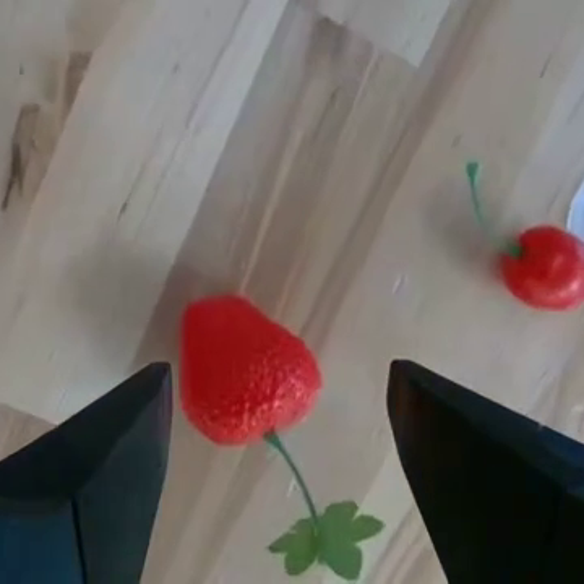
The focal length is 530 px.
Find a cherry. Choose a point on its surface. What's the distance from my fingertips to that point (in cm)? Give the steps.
Where the fingertips would meet: pixel (287, 381), depth ≈ 10.9 cm
Cherry: pixel (549, 266), depth ≈ 15.4 cm
Forward = object depth − fingertip depth = 15.4 − 10.9 = 4.5 cm
Right of the fingertips ≈ 8.1 cm
Down from the fingertips ≈ -2.6 cm
Straight-line distance = √(forward² + right² + down²) = √(4.5² + 8.1² + (-2.6)²) = 9.6 cm
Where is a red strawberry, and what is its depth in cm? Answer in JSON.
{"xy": [249, 372], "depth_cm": 13.2}
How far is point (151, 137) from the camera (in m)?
0.160
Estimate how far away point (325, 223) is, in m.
0.169
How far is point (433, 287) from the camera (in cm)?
17.6
